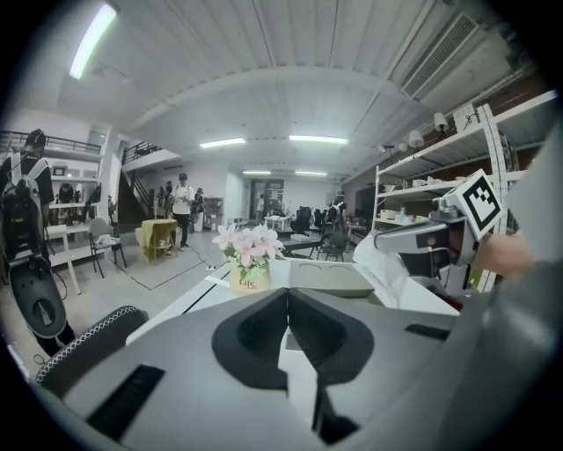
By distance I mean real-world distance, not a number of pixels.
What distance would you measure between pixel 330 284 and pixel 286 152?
4.328m

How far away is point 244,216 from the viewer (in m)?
5.104

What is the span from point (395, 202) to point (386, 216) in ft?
2.139

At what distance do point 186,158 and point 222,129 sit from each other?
2491mm

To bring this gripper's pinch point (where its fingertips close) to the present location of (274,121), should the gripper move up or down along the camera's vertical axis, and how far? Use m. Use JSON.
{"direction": "up", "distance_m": 2.249}

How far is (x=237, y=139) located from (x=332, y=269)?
10.343 ft

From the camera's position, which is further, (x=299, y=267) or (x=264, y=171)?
(x=264, y=171)

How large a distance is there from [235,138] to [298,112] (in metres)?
1.431

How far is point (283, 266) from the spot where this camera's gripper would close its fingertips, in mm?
452

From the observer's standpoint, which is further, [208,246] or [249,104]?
[208,246]

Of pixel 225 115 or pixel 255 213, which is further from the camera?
pixel 255 213

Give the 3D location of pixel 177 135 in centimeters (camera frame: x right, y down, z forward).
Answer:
(-275.1, -234.1, 250.9)

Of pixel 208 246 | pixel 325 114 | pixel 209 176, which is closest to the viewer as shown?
pixel 325 114

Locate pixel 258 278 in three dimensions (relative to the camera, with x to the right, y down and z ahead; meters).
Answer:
(-0.067, 0.145, 0.340)

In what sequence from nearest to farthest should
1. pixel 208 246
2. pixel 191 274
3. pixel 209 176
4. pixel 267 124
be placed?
pixel 191 274
pixel 267 124
pixel 208 246
pixel 209 176

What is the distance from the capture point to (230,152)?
3953 mm

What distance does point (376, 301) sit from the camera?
0.286 meters

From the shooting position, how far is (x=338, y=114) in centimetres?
192.7

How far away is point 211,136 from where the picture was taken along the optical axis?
2895mm

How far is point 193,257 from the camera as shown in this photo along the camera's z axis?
7.692 feet

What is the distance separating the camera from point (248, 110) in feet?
6.646

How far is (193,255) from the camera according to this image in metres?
2.447

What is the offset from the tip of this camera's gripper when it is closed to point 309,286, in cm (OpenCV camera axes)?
(5.9, 10.5, 20.9)

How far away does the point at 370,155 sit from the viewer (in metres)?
3.220

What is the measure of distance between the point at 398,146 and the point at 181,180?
184.27 inches

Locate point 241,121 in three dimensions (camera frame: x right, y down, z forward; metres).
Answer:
(-0.896, -2.242, 2.363)

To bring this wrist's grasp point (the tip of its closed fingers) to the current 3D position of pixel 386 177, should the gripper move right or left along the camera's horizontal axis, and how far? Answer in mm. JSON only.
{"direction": "right", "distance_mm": 1957}
